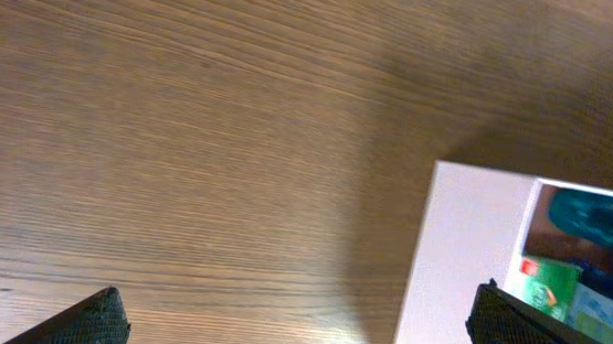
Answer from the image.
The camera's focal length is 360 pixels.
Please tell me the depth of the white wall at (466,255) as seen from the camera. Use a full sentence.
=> The distance between the lens and the white wall at (466,255) is 9.3 in.
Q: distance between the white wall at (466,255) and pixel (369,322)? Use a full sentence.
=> The distance separating the white wall at (466,255) and pixel (369,322) is roughly 3.9 in.
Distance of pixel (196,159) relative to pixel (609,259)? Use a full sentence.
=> The straight-line distance between pixel (609,259) and pixel (196,159) is 14.5 in.
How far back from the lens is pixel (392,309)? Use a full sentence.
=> The distance from the camera to pixel (392,309) is 11.4 in.
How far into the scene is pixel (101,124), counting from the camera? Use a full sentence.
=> The range from the camera to pixel (101,124) is 9.0 in.
